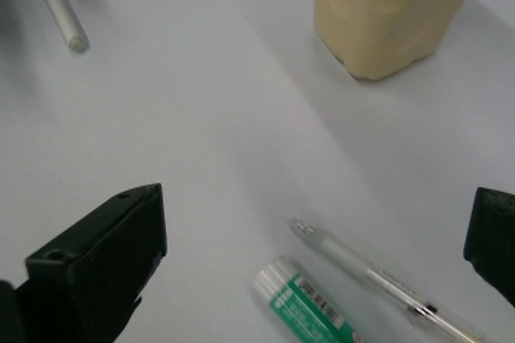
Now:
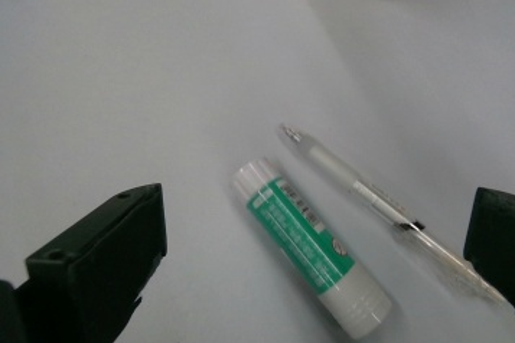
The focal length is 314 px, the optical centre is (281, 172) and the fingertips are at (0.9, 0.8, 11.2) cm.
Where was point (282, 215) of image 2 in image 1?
[302, 313]
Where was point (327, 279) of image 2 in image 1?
out of view
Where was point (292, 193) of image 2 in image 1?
[310, 290]
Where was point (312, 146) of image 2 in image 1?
[324, 237]
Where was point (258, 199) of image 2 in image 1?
[280, 299]
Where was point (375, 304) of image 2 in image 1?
out of view
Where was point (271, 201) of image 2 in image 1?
[292, 300]
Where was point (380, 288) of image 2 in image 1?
out of view
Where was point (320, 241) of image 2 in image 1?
[341, 337]
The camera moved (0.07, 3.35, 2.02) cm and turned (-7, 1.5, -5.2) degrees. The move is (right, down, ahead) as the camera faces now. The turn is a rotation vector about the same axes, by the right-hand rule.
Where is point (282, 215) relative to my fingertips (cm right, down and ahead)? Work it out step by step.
Match in image 1: (302, 313)
Lens distortion: small
Without the rotation = (302, 313) rotated by (7, -1.5, 5.2) degrees = (282, 270)
Parallax in y = 270 - 215 = 55 px
Pixels from centre = 270 - 172 = 98 px
Depth = (focal length * move down - pixels from centre * move ahead) / parallax = (314 * 3.35 - 98 * 2.02) / 55 = (1051.9 - 197.96) / 55 = 853.94 / 55 = 15.5 cm
Right of the camera = (x - centre x) * depth / focal length = (282 - 281) * 15.5 / 314 = 0.0 cm
Down from the camera = (y - centre y) * depth / focal length = (215 - 172) * 15.5 / 314 = 2.1 cm
From the fingertips = (right, down, depth) - fingertips = (0.0, 2.1, 15.5) - (0.9, 0.8, 11.2) = (-0.9, 1.3, 4.3) cm
Would the fingertips close on that exact spot? no
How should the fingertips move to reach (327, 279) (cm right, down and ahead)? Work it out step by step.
Match in image 1: out of view, so can't triangulate
Estimated depth ~ 14.4 cm
Right of the camera = (x - centre x) * depth / focal length = (327 - 281) * 14.4 / 314 = 2.1 cm
Down from the camera = (y - centre y) * depth / focal length = (279 - 172) * 14.4 / 314 = 4.9 cm
From the fingertips = (right, down, depth) - fingertips = (2.1, 4.9, 14.4) - (0.9, 0.8, 11.2) = (1.2, 4.1, 3.2) cm
Would the fingertips close on that exact spot? no
